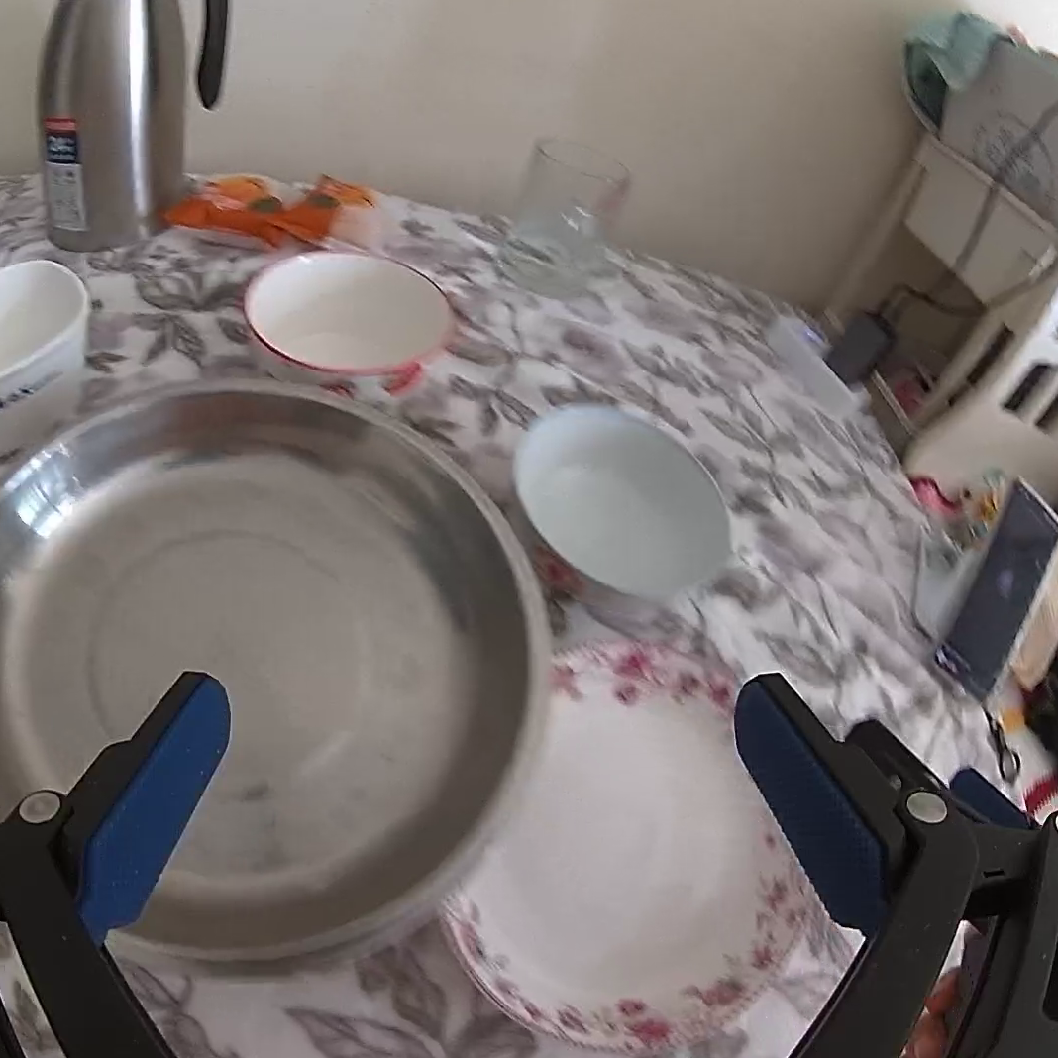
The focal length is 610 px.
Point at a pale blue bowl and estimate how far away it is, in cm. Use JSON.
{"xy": [620, 503], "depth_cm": 31.8}
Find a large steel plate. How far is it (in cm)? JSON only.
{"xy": [244, 647], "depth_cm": 22.0}
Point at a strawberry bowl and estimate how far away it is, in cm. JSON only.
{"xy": [348, 320], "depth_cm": 36.8}
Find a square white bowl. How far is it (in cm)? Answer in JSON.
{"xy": [1, 350], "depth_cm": 29.2}
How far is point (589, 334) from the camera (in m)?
0.439
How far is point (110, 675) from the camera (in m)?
0.196
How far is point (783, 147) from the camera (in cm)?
51.7
